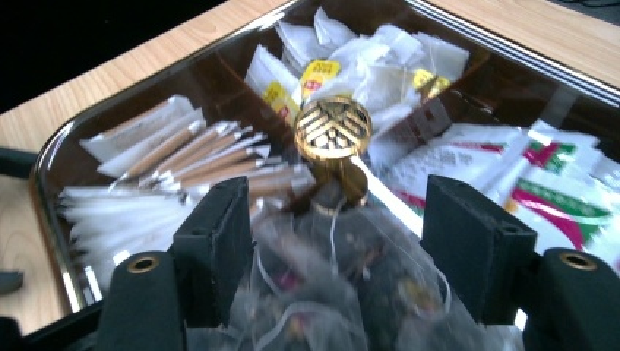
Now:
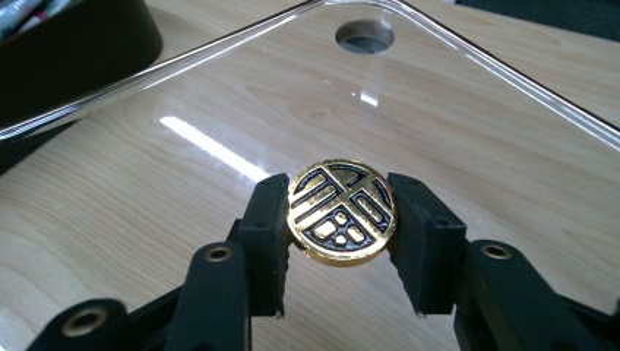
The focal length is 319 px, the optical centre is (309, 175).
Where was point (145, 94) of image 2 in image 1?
out of view
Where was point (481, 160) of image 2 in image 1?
out of view
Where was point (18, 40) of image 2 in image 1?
out of view
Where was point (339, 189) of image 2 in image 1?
moved
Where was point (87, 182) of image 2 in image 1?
out of view
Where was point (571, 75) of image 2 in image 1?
out of view
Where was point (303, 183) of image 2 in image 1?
moved
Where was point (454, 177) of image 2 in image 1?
out of view
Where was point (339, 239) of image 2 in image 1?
moved
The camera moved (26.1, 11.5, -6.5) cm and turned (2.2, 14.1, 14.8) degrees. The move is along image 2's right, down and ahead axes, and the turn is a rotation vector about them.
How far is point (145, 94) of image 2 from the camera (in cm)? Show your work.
Same point in image 1: out of view, so can't triangulate
Depth by eye ≈ 24.3 cm
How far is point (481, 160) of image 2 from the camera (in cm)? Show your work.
Same point in image 1: out of view, so can't triangulate
Depth by eye ≈ 19.5 cm
